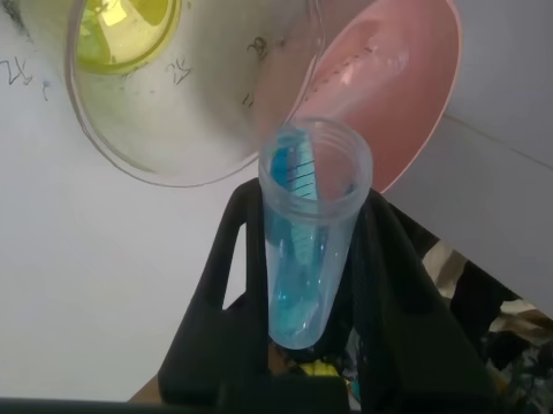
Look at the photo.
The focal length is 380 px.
Distance between the surface at (80,384) and the surface at (517,190) please
(A) 106 millimetres (B) 227 millimetres (C) 488 millimetres (D) 1046 millimetres

C

Say how far the surface at (17,190) is from the surface at (40,374).
(A) 174 millimetres (B) 83 millimetres (C) 363 millimetres (D) 761 millimetres

A

Tell me if the surface at (17,190) is nearer to the camera than 100 millimetres.
(A) Yes (B) No

B

How far are the surface at (134,232) and the surface at (138,64) from each other?
(A) 118 millimetres (B) 564 millimetres (C) 199 millimetres (D) 335 millimetres

A

How far is the surface at (517,190) from me, looking through this camera?
(A) 84 millimetres (B) 143 millimetres (C) 245 millimetres (D) 419 millimetres

D

What's the depth of the surface at (40,374) in this frame?
(A) 288 millimetres (B) 142 millimetres

A

Which one is closer to the lens, the surface at (138,64) or the surface at (80,384), in this image?
(A) the surface at (80,384) (B) the surface at (138,64)

B

Can you see whether the surface at (142,32) or the surface at (134,232) is farther from the camera?
(A) the surface at (142,32) (B) the surface at (134,232)

B

